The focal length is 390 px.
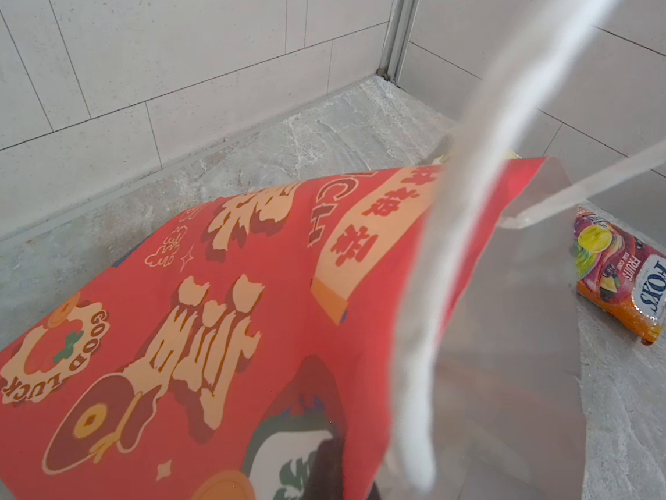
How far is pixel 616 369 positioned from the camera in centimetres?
39.5

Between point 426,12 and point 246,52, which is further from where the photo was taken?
point 426,12

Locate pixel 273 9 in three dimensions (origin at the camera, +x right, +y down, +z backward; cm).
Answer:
(-7.8, -29.3, -48.9)

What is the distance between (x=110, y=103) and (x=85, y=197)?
4.33 inches

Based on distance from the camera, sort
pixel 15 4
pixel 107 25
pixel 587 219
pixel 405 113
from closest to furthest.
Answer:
pixel 15 4 → pixel 107 25 → pixel 587 219 → pixel 405 113

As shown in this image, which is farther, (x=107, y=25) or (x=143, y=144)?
(x=143, y=144)

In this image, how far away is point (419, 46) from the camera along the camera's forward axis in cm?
71.9

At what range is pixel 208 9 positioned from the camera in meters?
0.430

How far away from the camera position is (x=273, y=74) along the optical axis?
1.807 feet

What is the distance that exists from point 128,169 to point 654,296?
0.633 metres

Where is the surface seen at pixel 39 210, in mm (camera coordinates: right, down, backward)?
(-321, -42, -431)

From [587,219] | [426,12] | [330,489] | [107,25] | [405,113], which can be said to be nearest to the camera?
[330,489]

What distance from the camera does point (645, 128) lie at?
54.2cm

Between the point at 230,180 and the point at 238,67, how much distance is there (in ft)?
0.488

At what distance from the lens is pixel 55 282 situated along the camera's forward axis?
0.357 metres

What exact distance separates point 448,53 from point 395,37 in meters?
0.102

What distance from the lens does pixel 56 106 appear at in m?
0.383

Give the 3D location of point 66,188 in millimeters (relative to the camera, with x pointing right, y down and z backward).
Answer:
(-298, -65, -438)

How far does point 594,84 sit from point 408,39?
0.331 meters

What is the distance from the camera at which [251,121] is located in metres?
0.570

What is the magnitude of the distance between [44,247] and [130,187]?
0.100 metres

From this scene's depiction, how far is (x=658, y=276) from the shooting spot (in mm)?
454

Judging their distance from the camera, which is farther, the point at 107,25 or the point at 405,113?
the point at 405,113
